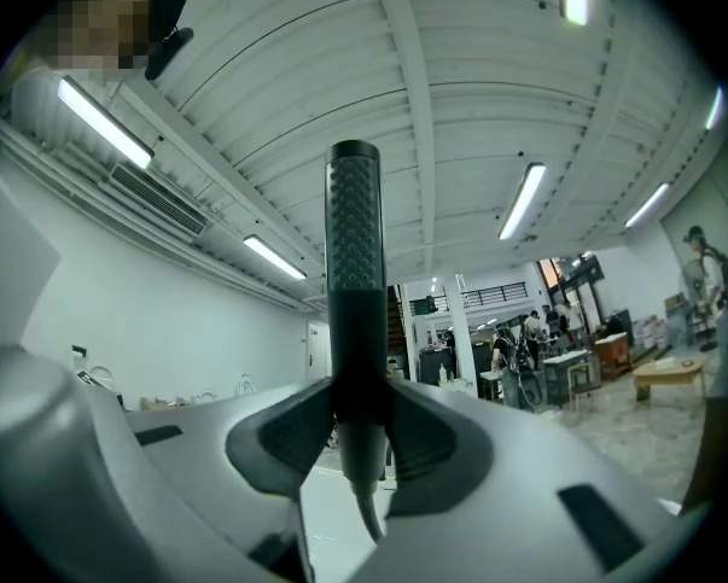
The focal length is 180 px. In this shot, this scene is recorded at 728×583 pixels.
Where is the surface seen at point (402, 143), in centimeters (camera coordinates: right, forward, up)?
(33.1, 127.4, 125.4)

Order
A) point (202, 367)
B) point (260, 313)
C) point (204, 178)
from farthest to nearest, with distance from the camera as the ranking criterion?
point (260, 313) > point (202, 367) > point (204, 178)

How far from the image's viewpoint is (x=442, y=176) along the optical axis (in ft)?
5.234

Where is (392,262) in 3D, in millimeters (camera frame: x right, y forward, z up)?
(523, 3233, 523)

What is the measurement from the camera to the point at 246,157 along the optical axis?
1207 millimetres

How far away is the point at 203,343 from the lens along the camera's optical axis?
2.087 m

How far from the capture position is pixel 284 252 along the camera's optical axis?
8.686ft

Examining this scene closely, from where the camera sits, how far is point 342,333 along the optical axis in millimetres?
88

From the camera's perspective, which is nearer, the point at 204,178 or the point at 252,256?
the point at 204,178

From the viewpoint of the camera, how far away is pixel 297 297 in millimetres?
4181

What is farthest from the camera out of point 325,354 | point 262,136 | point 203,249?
point 325,354

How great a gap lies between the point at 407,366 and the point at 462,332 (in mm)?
1526

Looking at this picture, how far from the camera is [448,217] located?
2173mm

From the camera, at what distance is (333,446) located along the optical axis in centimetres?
200.7

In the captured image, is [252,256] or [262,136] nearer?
[262,136]

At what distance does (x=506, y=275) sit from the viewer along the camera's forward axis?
676.5cm

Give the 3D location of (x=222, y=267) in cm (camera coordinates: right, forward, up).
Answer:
(-208.1, 226.3, 36.2)

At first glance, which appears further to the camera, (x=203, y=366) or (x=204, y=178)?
(x=203, y=366)

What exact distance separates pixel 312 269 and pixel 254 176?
6.411ft

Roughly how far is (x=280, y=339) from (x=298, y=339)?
67.3cm

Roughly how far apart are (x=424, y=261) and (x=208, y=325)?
3.677 m

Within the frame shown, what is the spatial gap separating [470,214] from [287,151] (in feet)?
7.255

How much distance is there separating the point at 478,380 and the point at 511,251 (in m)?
2.480
